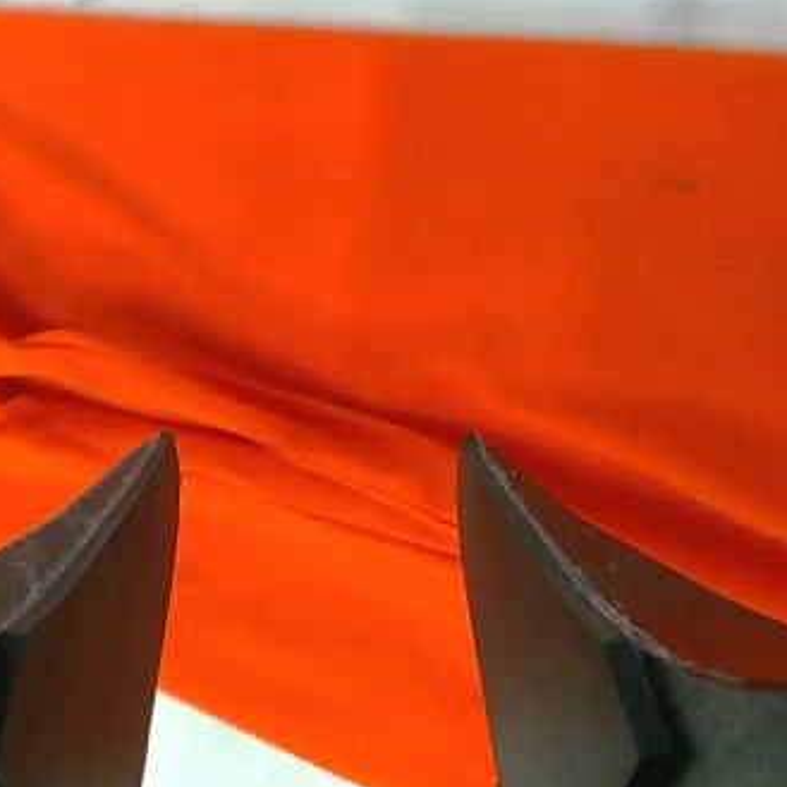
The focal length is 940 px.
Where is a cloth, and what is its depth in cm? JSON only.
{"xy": [766, 302], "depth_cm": 19.9}
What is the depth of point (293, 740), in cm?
27.9
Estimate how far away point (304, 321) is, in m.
0.26
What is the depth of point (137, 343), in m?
0.28
